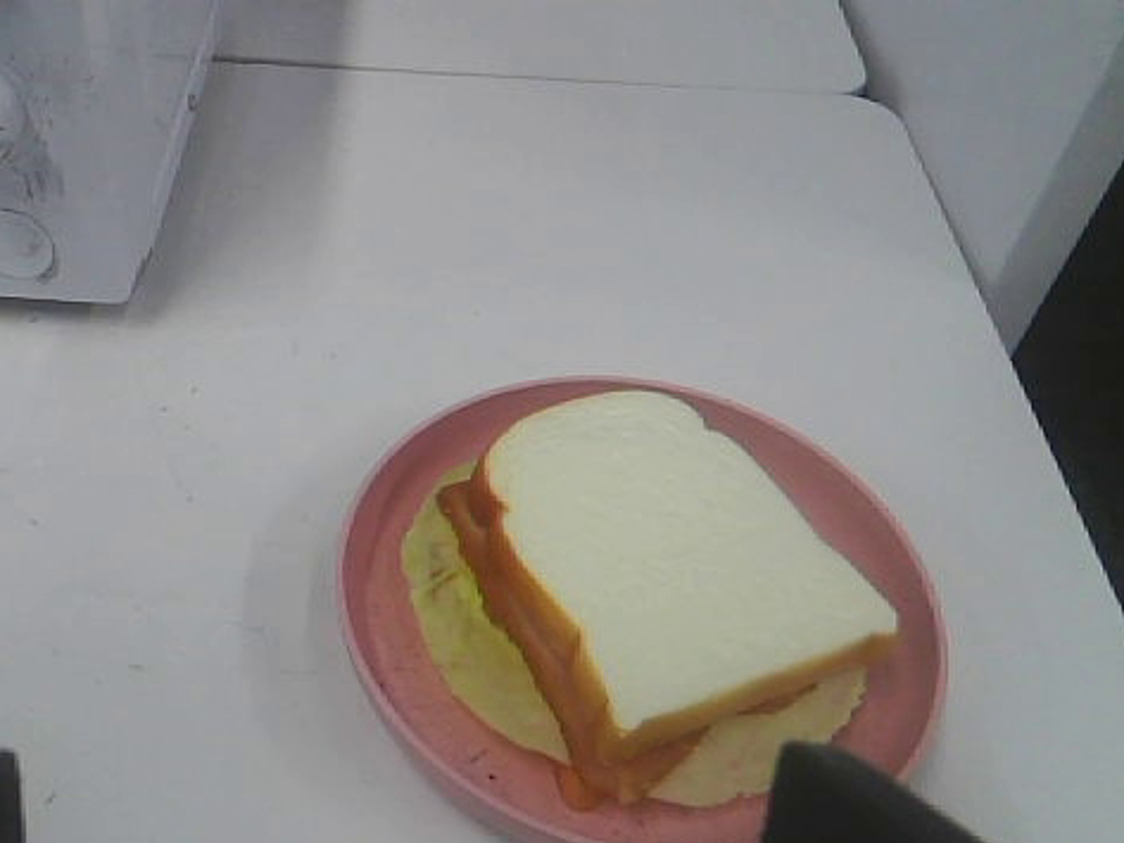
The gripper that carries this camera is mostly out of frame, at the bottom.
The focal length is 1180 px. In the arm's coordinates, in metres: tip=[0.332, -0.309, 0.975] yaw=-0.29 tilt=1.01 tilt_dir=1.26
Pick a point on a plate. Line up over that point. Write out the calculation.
Plate: at (395, 654)
Spot straight below the gripper: below the image
Gap right in the image ≈ 0.014 m
Gap up in the image ≈ 0.162 m
Image right, in the arm's axes = (cos(yaw), sin(yaw)) = (cos(-0.29), sin(-0.29)) = (0.958, -0.286)
Image up, in the arm's axes = (-sin(yaw), cos(yaw)) = (0.286, 0.958)
Move = gap right × image right + gap up × image up = 0.014 × (0.958, -0.286) + 0.162 × (0.286, 0.958) = (0.060, 0.151) m
Target = tip + move = (0.332, -0.309) + (0.060, 0.151) = (0.392, -0.158) m
Length of the move = √(0.060² + 0.151²) = 0.162 m
Lined up to begin with (within 0.02 m)? 0.162 ≥ 0.02, so no
